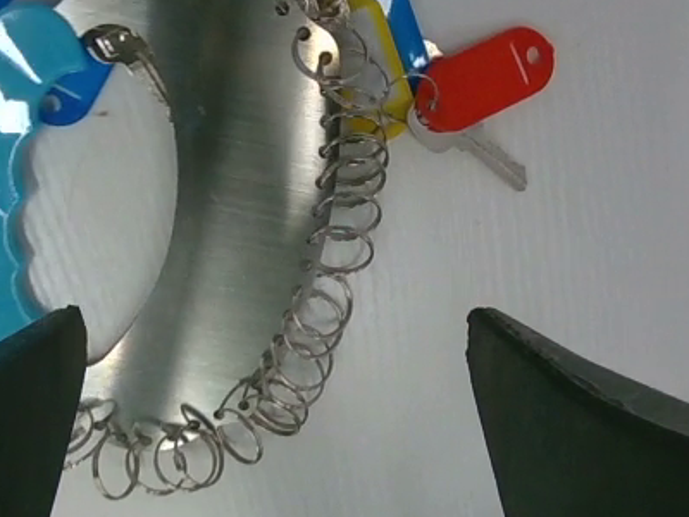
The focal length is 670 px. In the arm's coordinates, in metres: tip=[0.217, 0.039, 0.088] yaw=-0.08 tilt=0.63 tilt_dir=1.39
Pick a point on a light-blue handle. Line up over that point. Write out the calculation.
Light-blue handle: at (18, 54)
Spot straight below the gripper: (259, 235)
Gap right in the image ≈ -0.072 m
Gap up in the image ≈ 0.057 m
Image right, in the arm's axes = (cos(yaw), sin(yaw)) = (cos(-0.08), sin(-0.08)) = (0.997, -0.080)
Image up, in the arm's axes = (-sin(yaw), cos(yaw)) = (0.080, 0.997)
Move = gap right × image right + gap up × image up = -0.072 × (0.997, -0.080) + 0.057 × (0.080, 0.997) = (-0.067, 0.063) m
Goal = tip + move = (0.217, 0.039) + (-0.067, 0.063) = (0.150, 0.102) m
Distance to move = √((-0.067)² + 0.063²) = 0.092 m
Lined up before moving (within 0.02 m)? 0.092 ≥ 0.02, so no
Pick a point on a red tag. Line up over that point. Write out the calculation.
Red tag: at (500, 71)
Spot straight below the gripper: (259, 235)
Gap right in the image ≈ 0.076 m
Gap up in the image ≈ 0.053 m
Image right, in the arm's axes = (cos(yaw), sin(yaw)) = (cos(-0.08), sin(-0.08)) = (0.997, -0.080)
Image up, in the arm's axes = (-sin(yaw), cos(yaw)) = (0.080, 0.997)
Move = gap right × image right + gap up × image up = 0.076 × (0.997, -0.080) + 0.053 × (0.080, 0.997) = (0.080, 0.047) m
Goal = tip + move = (0.217, 0.039) + (0.080, 0.047) = (0.297, 0.086) m
Distance to move = √(0.080² + 0.047²) = 0.093 m
Lined up before moving (within 0.02 m)? 0.093 ≥ 0.02, so no
